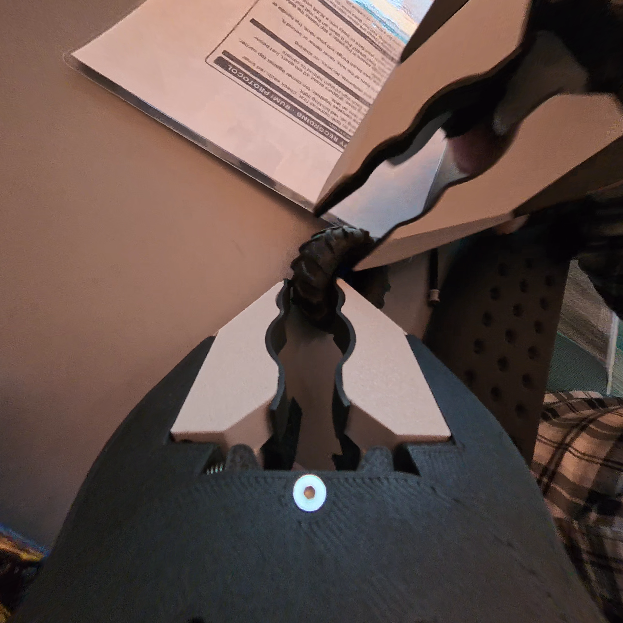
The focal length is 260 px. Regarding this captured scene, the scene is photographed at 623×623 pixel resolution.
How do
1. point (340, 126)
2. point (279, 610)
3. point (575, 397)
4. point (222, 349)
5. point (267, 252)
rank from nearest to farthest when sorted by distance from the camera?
point (279, 610) → point (222, 349) → point (267, 252) → point (340, 126) → point (575, 397)

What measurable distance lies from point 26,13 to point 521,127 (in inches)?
9.83

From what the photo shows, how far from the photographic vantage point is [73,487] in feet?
0.373

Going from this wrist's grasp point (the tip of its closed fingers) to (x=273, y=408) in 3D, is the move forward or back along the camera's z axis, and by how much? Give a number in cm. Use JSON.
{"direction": "back", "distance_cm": 8.2}

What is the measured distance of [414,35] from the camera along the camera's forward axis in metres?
0.098

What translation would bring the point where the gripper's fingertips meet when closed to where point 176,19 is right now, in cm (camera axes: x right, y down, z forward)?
(-8.6, -17.0, 1.4)

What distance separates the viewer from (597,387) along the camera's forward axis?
14.37 inches

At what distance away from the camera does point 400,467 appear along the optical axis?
0.063 m

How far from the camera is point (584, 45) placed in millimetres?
91

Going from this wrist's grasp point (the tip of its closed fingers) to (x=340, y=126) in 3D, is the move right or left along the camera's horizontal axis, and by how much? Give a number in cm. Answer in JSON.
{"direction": "right", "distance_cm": 2.1}

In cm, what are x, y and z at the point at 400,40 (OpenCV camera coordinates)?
(7.8, -23.6, 22.7)

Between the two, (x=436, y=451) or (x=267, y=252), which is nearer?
(x=436, y=451)

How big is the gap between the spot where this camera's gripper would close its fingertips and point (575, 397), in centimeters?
32.1

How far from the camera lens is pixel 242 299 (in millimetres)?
150

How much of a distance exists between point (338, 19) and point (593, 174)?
23.3 cm

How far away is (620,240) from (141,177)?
334mm

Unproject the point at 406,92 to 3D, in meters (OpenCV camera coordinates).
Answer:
(0.037, -0.085, 0.102)

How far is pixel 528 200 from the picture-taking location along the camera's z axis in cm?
9.7

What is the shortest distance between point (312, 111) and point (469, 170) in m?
0.115

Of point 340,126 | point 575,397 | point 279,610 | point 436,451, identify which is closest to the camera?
point 279,610

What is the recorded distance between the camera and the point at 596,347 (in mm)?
1337

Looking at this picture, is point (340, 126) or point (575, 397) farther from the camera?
point (575, 397)

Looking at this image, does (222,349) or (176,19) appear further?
(176,19)

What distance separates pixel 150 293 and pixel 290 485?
125mm

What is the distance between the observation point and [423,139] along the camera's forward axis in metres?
0.140

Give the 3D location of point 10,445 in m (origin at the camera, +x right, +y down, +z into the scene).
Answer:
(-0.126, 0.056, 0.110)

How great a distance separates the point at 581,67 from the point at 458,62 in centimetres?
4.5
